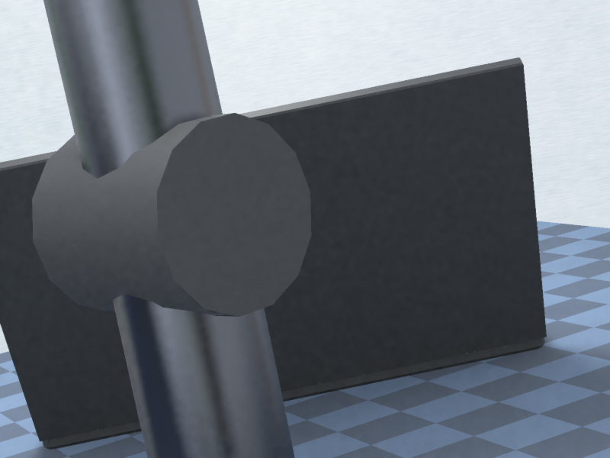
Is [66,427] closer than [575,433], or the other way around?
[575,433]

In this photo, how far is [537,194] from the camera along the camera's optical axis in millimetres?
3376

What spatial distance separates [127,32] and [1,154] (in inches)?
111.25

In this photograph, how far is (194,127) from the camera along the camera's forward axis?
0.597m

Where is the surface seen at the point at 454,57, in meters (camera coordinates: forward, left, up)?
(3.333, -0.303, 0.346)

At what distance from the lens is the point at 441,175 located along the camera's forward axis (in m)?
0.909

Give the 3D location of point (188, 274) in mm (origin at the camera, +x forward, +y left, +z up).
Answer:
(595, 42, -16)

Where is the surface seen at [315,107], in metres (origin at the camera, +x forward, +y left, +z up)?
(0.873, -0.005, 0.064)

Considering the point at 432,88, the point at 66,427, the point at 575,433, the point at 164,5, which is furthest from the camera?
the point at 66,427

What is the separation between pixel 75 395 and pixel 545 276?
0.384 meters

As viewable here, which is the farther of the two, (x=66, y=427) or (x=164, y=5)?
(x=66, y=427)

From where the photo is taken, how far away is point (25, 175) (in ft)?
2.864

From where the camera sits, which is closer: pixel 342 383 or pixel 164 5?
pixel 164 5

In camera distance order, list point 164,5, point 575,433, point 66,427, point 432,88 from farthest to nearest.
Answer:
point 66,427, point 432,88, point 575,433, point 164,5

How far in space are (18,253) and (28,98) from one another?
2.499m

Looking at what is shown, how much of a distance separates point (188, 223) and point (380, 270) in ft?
1.171

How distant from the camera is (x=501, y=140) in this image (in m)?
0.901

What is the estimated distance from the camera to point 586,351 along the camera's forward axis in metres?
0.962

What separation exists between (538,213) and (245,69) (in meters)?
0.667

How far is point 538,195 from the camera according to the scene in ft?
11.078

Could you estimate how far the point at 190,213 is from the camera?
0.596m

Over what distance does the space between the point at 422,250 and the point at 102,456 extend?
21.8 cm

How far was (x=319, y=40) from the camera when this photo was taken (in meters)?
3.330
